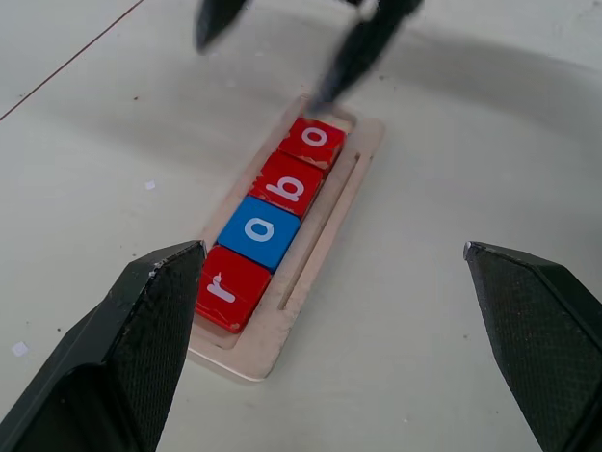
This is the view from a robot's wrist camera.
[request] The tray @ (326, 244) is it farther from camera than the spot at (521, 394)?
[reply] yep
[request] Checking: how far is the spot at (248, 219) from my camera right now?
[reply] 189mm, roughly.
[request] Is the spot at (341, 383) more distant from the camera than 90mm?
[reply] yep
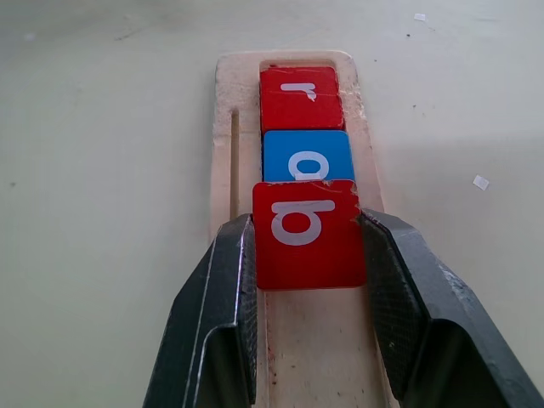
[request] The long pale wooden tray @ (223, 144) is it farther from camera than the spot at (284, 190)?
[reply] yep
[request] Checking: how far is the spot at (237, 240) from my camera right now?
[reply] 81mm, roughly.
[request] Is the spot at (428, 182) more distant from the camera than 300mm?
[reply] nope
